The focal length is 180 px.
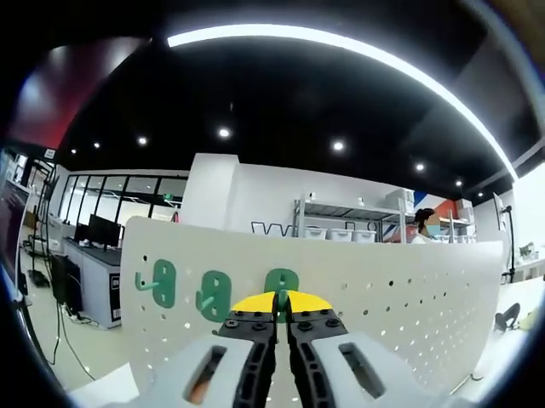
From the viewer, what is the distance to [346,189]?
2.86 meters

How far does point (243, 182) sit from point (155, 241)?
8.923 ft

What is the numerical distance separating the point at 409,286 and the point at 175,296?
220mm

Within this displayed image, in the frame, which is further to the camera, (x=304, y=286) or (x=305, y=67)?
(x=305, y=67)

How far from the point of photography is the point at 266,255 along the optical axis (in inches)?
5.41

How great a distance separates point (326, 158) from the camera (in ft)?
9.53

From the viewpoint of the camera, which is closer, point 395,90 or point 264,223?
point 395,90

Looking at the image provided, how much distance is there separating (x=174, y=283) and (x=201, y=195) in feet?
8.18

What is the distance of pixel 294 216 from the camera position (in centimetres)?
265.3

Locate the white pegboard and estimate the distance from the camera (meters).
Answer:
(409,297), 0.128 meters

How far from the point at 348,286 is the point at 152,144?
4102 mm

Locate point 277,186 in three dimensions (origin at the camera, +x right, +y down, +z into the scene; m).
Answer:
(-0.002, -0.333, 2.798)

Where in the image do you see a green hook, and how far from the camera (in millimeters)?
[280, 285], 124 millimeters

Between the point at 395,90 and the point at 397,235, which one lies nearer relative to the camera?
the point at 395,90

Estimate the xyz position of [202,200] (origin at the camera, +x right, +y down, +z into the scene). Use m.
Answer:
(-1.057, -0.109, 2.384)

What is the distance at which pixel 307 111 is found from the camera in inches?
86.52

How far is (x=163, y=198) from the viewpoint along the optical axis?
310.8cm

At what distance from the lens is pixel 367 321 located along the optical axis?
12.3 centimetres

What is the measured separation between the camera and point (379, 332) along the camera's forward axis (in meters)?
0.12
